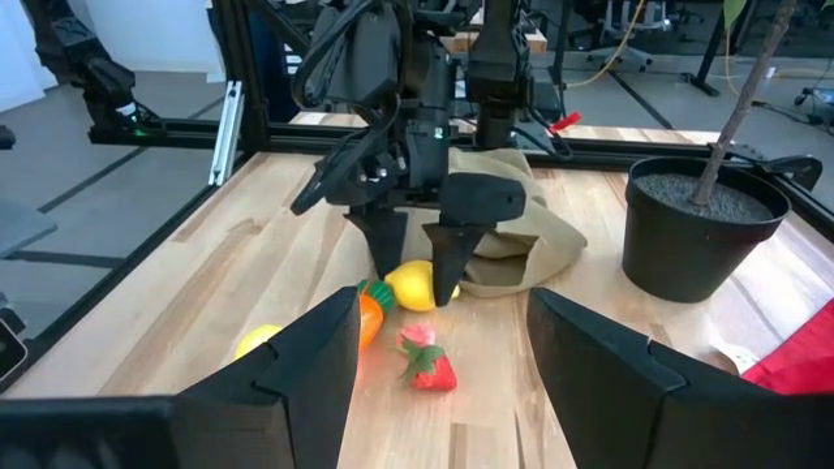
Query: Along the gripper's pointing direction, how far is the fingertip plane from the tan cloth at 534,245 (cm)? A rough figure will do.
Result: 24 centimeters.
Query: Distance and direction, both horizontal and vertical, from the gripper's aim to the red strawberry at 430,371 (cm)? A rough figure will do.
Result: Left by 0 centimeters; down by 13 centimeters.
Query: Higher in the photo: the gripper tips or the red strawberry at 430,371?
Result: The gripper tips.
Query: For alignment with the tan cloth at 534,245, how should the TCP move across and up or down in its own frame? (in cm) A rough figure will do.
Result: Right by 9 centimeters; down by 8 centimeters.
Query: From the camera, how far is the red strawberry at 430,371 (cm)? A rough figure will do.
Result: 29 centimeters.
